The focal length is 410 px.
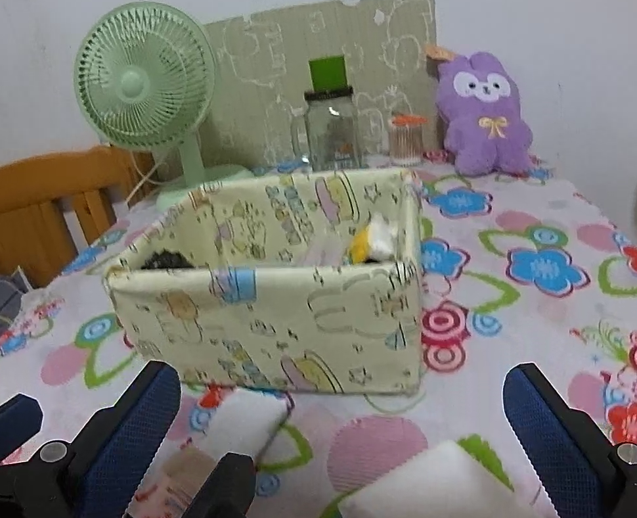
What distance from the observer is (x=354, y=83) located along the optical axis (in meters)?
0.642

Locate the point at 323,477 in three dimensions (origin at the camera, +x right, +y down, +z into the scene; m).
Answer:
(0.001, 0.120, 0.200)

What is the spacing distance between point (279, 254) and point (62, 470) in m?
0.309

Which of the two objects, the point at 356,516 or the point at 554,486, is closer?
the point at 554,486

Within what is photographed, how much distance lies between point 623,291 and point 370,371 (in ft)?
0.787

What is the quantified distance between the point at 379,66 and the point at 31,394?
2.178ft

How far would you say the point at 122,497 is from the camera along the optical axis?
0.072 meters

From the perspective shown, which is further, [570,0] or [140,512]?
[570,0]

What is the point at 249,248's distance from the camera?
1.216 ft

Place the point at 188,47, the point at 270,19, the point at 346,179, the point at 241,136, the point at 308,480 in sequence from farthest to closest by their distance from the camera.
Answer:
the point at 241,136, the point at 270,19, the point at 188,47, the point at 346,179, the point at 308,480

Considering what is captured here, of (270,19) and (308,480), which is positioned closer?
(308,480)

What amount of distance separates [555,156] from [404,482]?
69.8 cm

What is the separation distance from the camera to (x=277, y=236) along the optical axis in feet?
1.176

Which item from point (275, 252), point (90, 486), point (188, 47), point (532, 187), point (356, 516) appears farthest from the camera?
point (532, 187)

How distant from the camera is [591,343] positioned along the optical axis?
9.42 inches

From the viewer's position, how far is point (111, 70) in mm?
444

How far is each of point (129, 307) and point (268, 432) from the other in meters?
0.116

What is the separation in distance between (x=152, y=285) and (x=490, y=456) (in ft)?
0.701

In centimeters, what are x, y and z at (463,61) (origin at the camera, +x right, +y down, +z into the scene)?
(23.1, -31.8, 56.6)

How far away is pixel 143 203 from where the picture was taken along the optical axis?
66.6cm

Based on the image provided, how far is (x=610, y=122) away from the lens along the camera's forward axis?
23.48 inches

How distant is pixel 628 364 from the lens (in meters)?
0.212

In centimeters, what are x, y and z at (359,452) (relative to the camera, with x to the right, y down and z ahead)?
(2.2, 11.0, 21.0)
